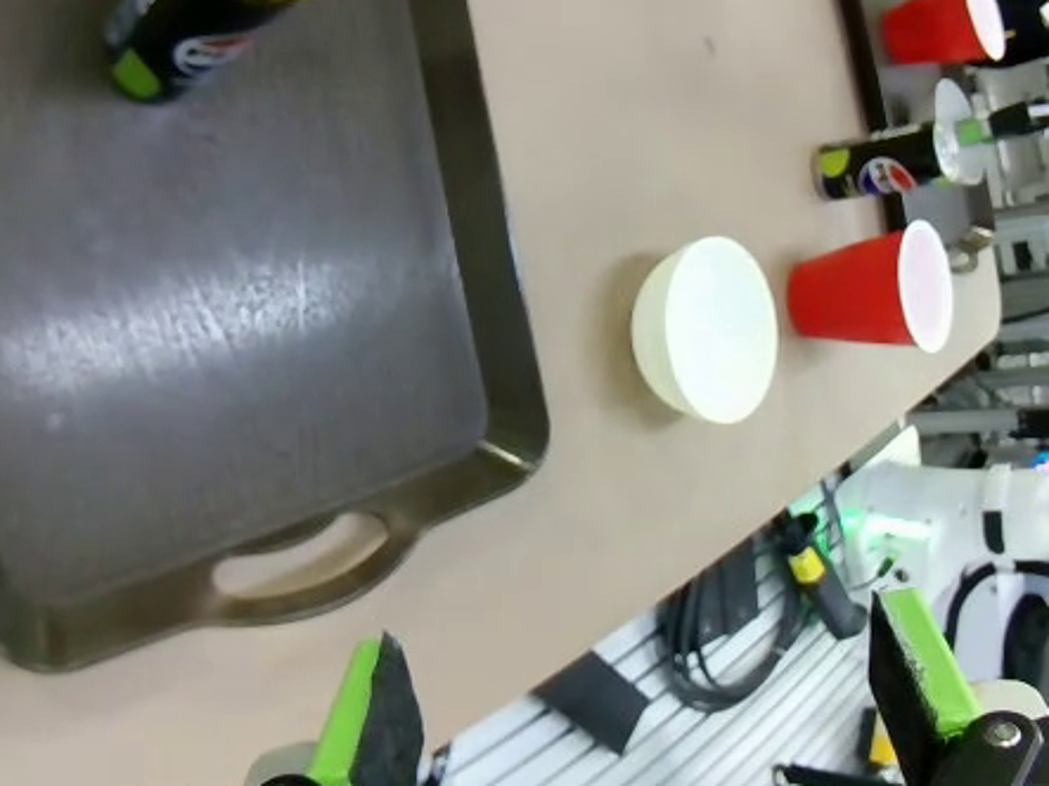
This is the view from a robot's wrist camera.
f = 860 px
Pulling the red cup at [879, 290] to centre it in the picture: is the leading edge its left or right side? left
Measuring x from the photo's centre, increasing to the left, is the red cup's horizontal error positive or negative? negative
